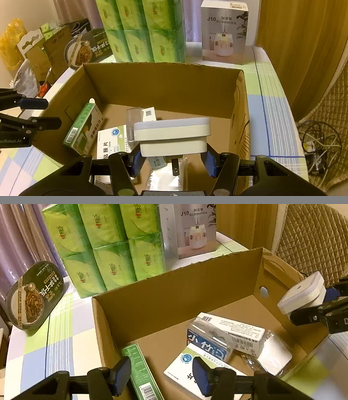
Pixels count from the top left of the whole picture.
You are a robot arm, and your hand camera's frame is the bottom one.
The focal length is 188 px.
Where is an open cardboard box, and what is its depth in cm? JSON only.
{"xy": [178, 296], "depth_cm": 32.1}
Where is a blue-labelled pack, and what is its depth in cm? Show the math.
Location: (209, 341)
Endpoints: (188, 327), (233, 350)
Size in pixels = √((233 − 188)² + (350 − 327)²) = 51 px
Physical size ≈ 8.1 cm
Distance = focal length × physical size ÷ size in pixels = 188 × 8.1 ÷ 51 = 29.9 cm
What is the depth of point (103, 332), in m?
0.223
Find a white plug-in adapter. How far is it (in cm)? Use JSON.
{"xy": [303, 296], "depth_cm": 16.4}
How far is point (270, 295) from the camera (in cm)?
34.7
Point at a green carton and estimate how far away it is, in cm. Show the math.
Location: (145, 375)
Endpoints: (132, 385), (152, 375)
Size in pixels = √((152 − 132)² + (385 − 375)²) = 22 px
Physical size ≈ 3.0 cm
Distance = focal length × physical size ÷ size in pixels = 188 × 3.0 ÷ 22 = 25.6 cm
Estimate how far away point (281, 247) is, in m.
0.794
